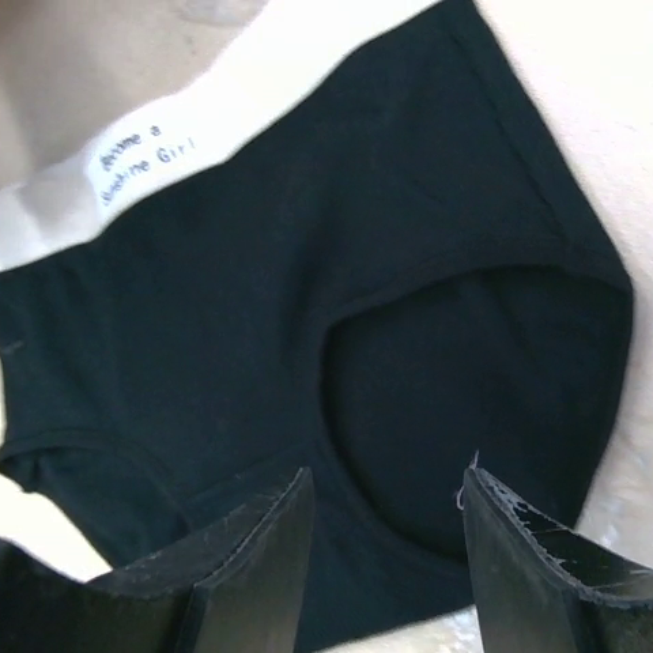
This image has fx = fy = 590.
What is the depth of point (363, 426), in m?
0.23
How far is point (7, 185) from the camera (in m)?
0.29
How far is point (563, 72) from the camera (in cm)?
20.4
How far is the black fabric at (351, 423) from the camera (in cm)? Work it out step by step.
Real size: about 20.2 cm
Opposite edges: (198, 174), (463, 605)
Size in pixels = sqrt((463 - 198)^2 + (605 - 174)^2) = 506 px
Depth = focal length * real size / size in pixels = 590 * 20.2 / 506 = 23.6 cm
